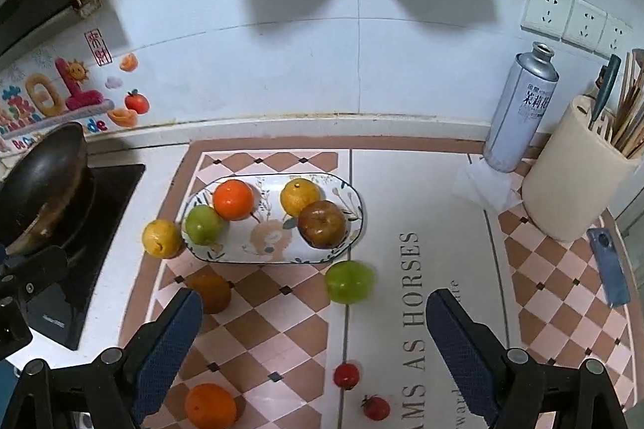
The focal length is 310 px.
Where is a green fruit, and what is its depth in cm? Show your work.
Pixel: (349, 279)
Edge pixels: (326, 285), (374, 278)
Size in pixels = sqrt((374 - 326)**2 + (285 - 278)**2) = 49 px
Real size ~ 6.0 cm
Depth = focal length * real size / size in pixels = 310 * 6.0 / 49 = 38.0 cm
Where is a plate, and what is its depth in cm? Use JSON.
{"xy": [269, 236], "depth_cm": 44.9}
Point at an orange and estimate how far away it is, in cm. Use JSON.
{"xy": [211, 409], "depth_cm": 27.7}
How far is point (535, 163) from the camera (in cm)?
42.3
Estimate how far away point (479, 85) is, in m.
0.45
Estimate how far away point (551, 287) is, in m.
0.36
